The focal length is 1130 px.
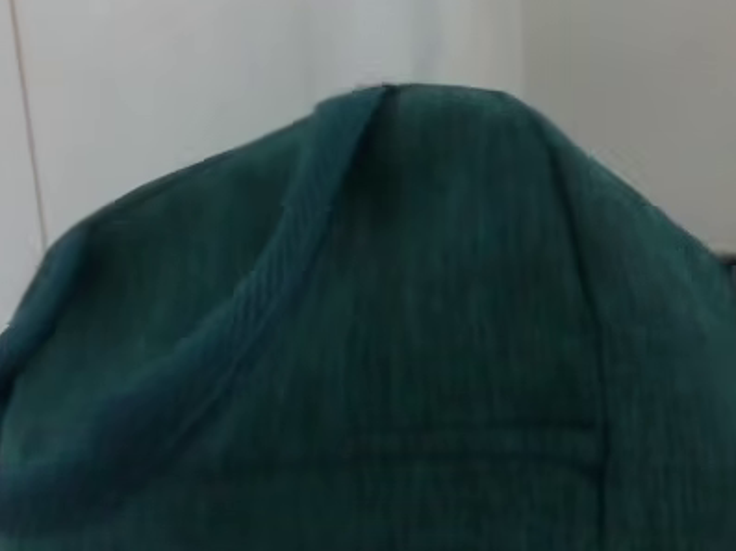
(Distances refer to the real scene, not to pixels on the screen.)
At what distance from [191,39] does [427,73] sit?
19.13 inches

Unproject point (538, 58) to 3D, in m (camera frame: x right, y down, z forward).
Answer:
(0.242, -0.308, 1.622)

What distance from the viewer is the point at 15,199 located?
58.1 cm

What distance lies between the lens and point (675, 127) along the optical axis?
5.187 feet

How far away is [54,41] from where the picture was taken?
61.9cm

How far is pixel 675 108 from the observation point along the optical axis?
157.9 cm

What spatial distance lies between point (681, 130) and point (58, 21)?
1132 mm

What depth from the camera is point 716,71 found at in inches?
61.46

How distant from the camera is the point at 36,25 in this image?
605mm

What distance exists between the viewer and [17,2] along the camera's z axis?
593mm

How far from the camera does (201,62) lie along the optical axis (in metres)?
0.76

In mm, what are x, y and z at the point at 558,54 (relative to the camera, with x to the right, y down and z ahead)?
(269, -312, 1614)

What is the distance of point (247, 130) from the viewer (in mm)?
821

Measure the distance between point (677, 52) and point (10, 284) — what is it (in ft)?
3.96

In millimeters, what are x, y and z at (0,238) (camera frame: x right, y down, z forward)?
(-185, -19, 569)
